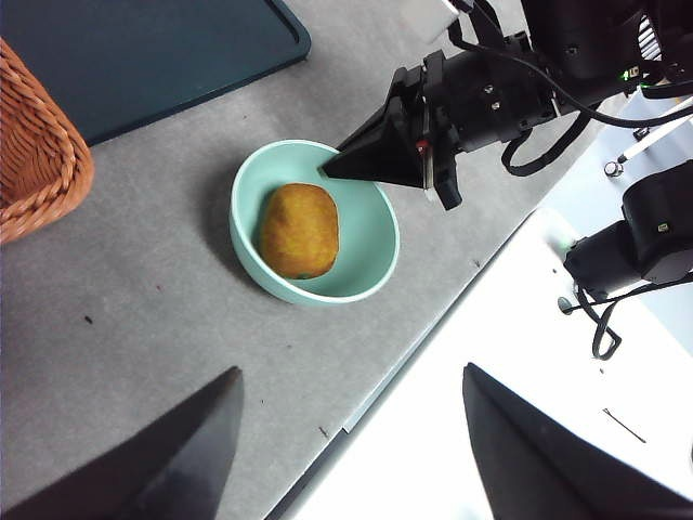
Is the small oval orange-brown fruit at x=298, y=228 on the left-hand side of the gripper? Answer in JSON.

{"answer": true}

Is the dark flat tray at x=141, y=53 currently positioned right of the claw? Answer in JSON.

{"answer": false}

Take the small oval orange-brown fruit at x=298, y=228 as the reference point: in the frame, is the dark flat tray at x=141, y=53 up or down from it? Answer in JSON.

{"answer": "up"}

